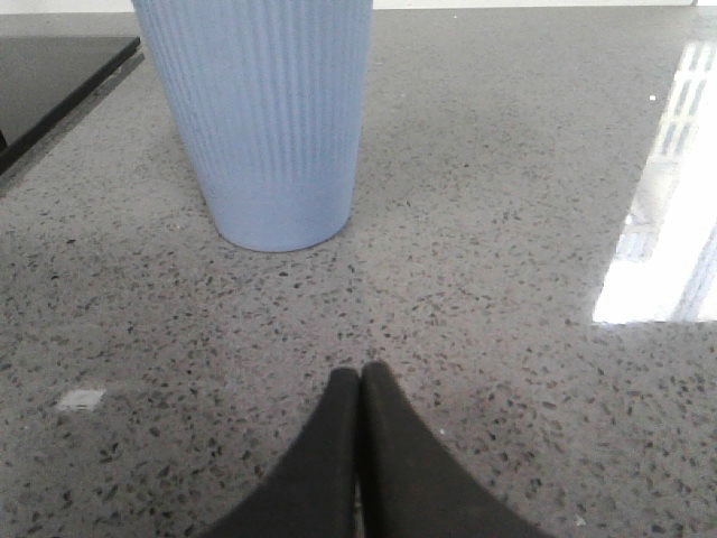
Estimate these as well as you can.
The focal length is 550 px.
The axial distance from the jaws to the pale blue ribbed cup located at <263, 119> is 74 mm.
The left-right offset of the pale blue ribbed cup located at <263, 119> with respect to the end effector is 30 mm to the left.
